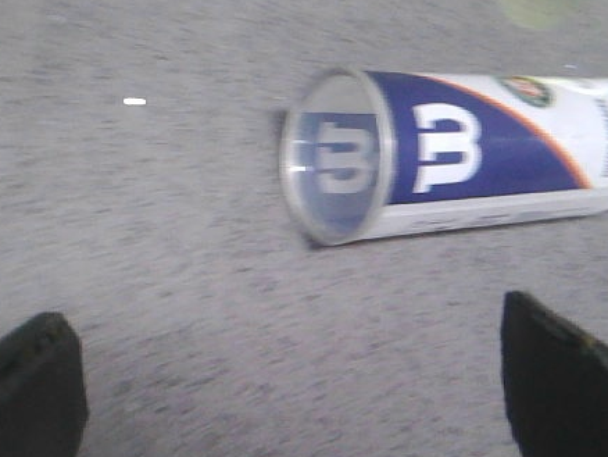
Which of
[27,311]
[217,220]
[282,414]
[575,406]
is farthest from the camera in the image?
[217,220]

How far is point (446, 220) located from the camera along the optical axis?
0.299m

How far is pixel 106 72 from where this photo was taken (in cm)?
30.2

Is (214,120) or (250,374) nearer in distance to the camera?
(250,374)

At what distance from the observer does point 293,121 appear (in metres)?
0.338

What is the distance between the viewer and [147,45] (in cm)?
32.0

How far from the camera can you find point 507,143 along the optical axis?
292mm

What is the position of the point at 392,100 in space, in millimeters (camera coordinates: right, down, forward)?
(35, -50, 265)

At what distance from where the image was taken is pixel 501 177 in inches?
11.65

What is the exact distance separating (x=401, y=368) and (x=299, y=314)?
53mm

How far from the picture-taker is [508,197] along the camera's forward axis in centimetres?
30.7

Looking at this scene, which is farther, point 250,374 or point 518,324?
point 250,374

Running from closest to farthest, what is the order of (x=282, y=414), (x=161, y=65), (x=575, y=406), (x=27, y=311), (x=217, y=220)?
(x=575, y=406)
(x=27, y=311)
(x=282, y=414)
(x=217, y=220)
(x=161, y=65)

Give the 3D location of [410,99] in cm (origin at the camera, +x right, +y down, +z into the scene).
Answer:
(4.2, -5.1, 27.0)

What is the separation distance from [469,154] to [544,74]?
0.700 ft

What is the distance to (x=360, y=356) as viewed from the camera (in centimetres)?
29.6

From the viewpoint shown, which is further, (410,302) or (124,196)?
(410,302)

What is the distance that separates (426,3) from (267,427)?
11.59 inches

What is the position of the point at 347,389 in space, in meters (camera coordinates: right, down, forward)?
(0.018, 0.067, 0.286)

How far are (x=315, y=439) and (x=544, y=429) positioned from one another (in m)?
0.183

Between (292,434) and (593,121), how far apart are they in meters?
0.199

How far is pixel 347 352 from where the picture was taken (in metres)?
0.294

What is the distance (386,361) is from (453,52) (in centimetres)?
21.6
